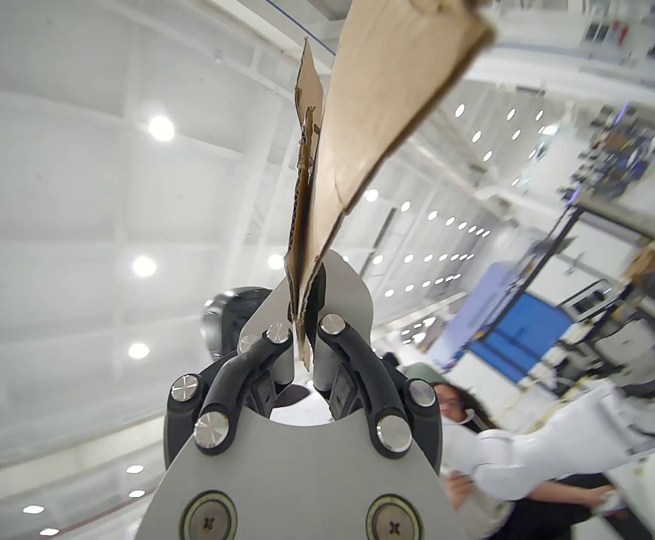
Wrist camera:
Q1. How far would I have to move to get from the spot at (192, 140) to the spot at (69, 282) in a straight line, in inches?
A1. around 88.2in

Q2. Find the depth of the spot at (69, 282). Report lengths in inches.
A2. around 114.8in

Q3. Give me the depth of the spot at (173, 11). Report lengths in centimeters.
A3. around 221.0cm

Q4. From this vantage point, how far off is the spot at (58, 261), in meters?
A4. around 2.784m

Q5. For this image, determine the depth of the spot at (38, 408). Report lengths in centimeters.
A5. around 317.6cm

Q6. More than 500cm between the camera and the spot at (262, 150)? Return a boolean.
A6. false

